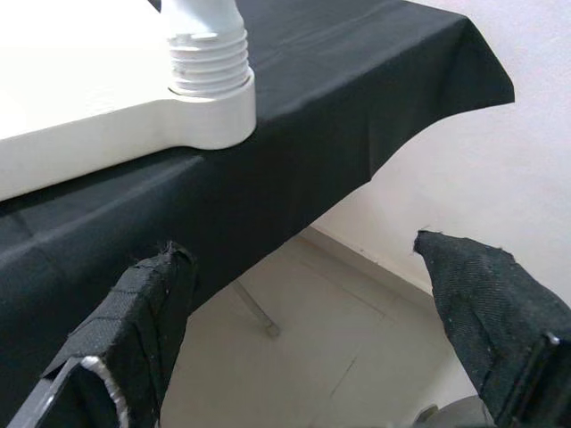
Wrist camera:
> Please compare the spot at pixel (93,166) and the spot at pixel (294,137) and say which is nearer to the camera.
The spot at pixel (93,166).
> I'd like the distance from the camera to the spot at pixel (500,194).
I'd say 24 in.
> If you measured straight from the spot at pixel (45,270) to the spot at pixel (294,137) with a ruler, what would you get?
Estimated: 7 in.
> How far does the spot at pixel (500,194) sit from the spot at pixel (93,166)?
About 24 in.
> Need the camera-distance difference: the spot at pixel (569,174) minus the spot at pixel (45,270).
Around 13 in deeper.
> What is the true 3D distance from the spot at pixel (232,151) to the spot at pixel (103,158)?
Roughly 3 in.
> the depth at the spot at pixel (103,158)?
Around 8 in.
